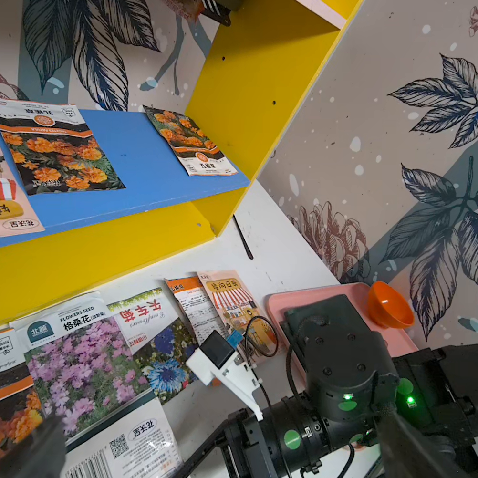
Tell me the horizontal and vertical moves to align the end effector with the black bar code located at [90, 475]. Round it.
13 cm left, then 25 cm down
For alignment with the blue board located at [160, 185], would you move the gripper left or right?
left
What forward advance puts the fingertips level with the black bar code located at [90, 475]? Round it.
13 cm
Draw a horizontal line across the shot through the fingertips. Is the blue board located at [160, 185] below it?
no
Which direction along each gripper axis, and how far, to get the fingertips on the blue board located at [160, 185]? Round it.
9 cm left, then 5 cm down, then 38 cm forward
